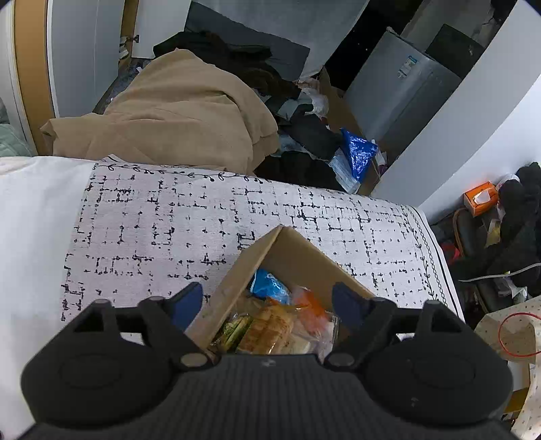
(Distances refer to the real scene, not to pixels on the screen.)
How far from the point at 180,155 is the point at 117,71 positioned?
1.10m

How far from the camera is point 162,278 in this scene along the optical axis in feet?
0.83

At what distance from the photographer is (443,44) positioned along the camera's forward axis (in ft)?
3.01

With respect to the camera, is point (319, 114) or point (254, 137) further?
point (319, 114)

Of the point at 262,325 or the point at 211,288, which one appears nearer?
the point at 262,325

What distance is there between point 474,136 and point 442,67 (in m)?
0.54

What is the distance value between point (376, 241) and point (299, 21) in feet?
5.07

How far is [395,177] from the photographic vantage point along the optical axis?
2.945 ft

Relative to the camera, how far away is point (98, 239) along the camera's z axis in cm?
24.7

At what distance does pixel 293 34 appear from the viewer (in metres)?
1.28

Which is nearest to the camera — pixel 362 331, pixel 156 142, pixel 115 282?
pixel 362 331

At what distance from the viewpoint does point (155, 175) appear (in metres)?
0.32

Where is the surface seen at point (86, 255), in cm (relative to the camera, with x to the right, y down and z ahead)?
(-20.8, 3.5, 23.2)

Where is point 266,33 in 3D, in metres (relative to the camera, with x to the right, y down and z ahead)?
(-0.008, -1.225, 1.265)

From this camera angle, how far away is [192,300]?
12.0 cm

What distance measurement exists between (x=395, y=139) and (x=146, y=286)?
1309 millimetres

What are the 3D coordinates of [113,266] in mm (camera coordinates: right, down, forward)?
(-172, 46, 240)

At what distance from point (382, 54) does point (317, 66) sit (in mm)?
570

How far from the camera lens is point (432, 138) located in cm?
71.5

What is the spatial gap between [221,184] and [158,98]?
1.204 ft

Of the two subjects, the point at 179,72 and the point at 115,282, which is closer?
the point at 115,282

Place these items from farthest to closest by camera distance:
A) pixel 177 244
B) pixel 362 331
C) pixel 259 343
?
pixel 177 244
pixel 259 343
pixel 362 331

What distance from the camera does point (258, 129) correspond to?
71.5 centimetres
